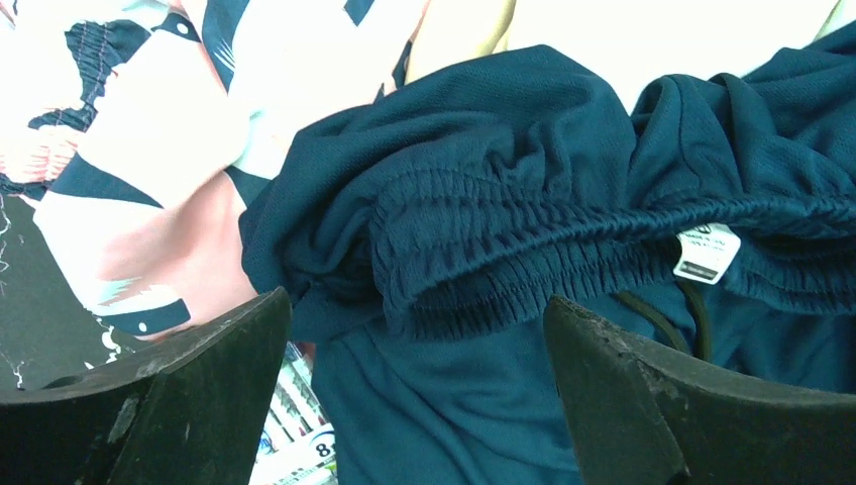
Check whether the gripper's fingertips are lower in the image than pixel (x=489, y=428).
no
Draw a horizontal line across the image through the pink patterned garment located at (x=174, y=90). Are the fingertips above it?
no
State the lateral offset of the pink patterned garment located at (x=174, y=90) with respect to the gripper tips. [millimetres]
left 96
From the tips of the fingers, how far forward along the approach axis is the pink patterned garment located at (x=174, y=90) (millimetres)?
77
